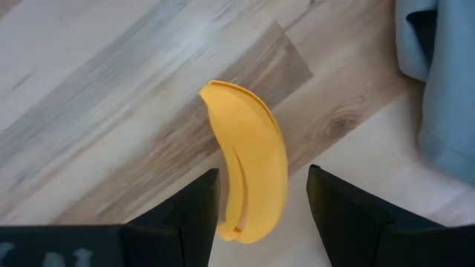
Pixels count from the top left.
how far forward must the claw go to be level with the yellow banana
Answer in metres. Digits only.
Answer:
0.014
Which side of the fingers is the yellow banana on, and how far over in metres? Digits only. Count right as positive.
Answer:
-0.005
